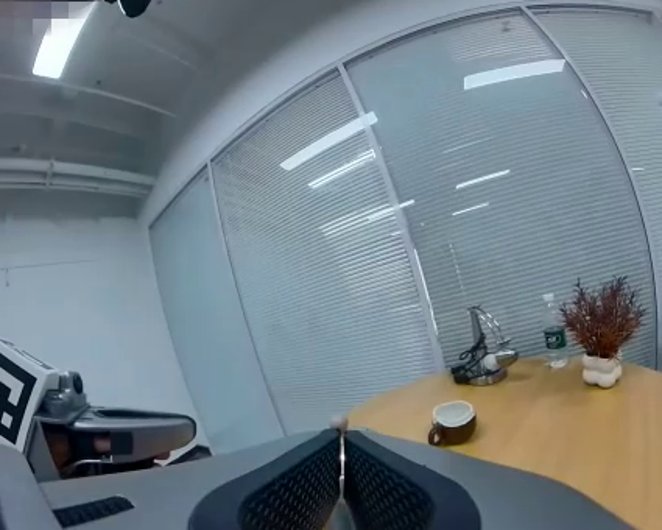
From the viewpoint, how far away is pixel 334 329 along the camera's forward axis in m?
1.14

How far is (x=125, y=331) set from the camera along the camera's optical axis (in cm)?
164.7

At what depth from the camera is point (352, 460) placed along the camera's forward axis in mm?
80

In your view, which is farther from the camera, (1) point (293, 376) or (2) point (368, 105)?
(1) point (293, 376)

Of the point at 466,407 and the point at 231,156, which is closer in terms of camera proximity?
the point at 466,407

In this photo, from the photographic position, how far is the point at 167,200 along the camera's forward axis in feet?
6.06

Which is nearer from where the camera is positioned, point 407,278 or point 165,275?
point 407,278

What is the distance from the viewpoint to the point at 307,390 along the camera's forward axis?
119.8cm

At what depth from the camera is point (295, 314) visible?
48.86 inches

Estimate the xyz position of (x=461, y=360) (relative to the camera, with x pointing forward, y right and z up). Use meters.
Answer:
(0.857, 0.559, -0.390)

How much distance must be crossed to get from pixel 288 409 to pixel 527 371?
1.27 meters

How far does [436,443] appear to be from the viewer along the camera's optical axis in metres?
0.37

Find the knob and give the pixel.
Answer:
(340, 424)

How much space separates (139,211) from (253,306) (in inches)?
75.66

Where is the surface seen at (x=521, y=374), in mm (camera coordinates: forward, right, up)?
(545, 590, -314)

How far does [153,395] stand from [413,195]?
2.43m

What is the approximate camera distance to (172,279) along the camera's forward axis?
71.70 inches

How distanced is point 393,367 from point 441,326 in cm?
29.7
